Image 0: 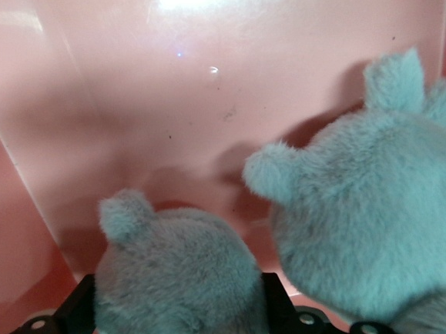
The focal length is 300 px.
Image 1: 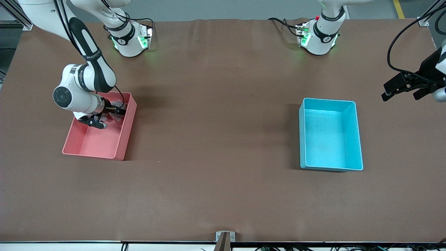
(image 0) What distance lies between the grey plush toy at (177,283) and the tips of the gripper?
2.0 in.
